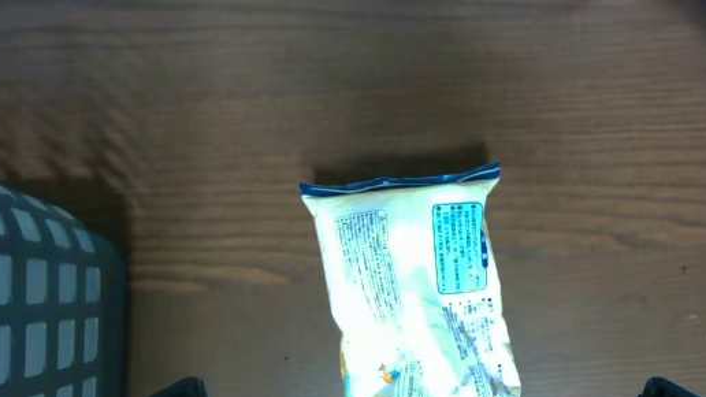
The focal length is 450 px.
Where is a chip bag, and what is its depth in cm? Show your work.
Location: (433, 388)
Endpoints: (341, 349), (505, 326)
Size in the image = sqrt((505 - 341)^2 + (349 - 326)^2) = 166 px
Real size: about 10.8 cm
Depth = focal length * real size / size in the image = 450 * 10.8 / 166 = 29.3 cm
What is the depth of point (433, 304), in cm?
28.5
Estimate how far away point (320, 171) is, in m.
0.330
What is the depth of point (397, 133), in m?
0.334
